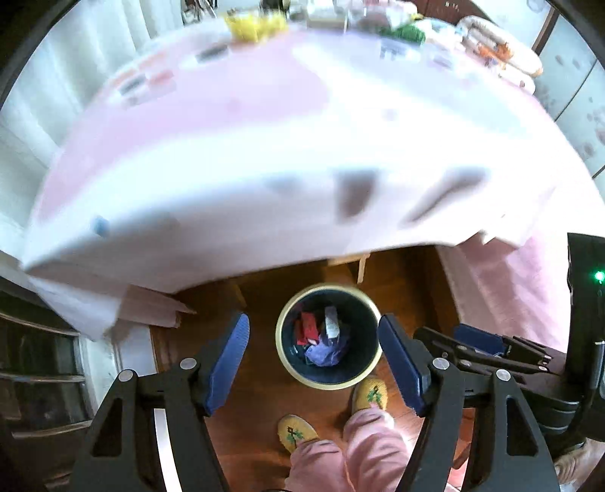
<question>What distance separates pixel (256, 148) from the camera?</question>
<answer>4.2 inches.</answer>
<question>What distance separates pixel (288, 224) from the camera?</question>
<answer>5.9 inches.</answer>
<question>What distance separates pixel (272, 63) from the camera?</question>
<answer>5.7 inches.</answer>
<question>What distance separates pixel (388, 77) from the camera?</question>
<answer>5.9 inches.</answer>
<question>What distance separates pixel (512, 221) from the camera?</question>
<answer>9.8 inches.</answer>
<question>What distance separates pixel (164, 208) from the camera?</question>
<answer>4.2 inches.</answer>
